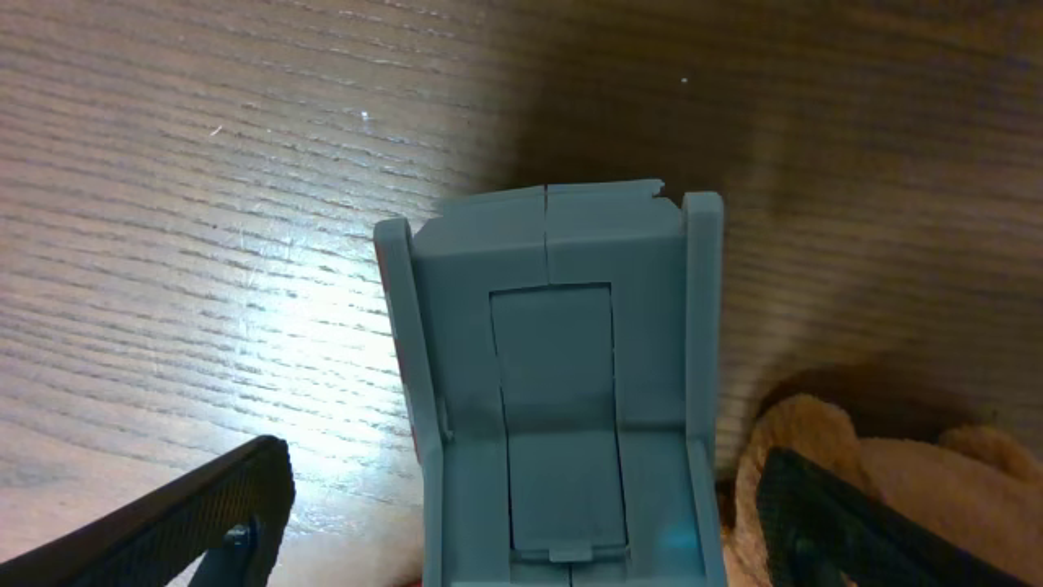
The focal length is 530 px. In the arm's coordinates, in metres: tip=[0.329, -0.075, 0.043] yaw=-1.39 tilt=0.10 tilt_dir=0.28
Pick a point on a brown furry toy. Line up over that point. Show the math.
Brown furry toy: pixel (962, 483)
Where the gripper would land: (515, 485)
Error right in the picture ≈ 0.098 m
Error up in the picture ≈ -0.014 m
Picture right, in the arm's axes = (cos(yaw), sin(yaw)) = (cos(-1.39), sin(-1.39)) = (0.180, -0.984)
Picture up, in the arm's axes = (-sin(yaw), cos(yaw)) = (0.984, 0.180)
Move = error right × picture right + error up × picture up = 0.098 × (0.180, -0.984) + (-0.014) × (0.984, 0.180) = (0.004, -0.099) m
Target = tip + move = (0.329, -0.075) + (0.004, -0.099) = (0.333, -0.174) m
Distance to move = √(0.004² + (-0.099)²) = 0.099 m
Lined up to begin with (within 0.02 m)? 0.099 ≥ 0.02, so no
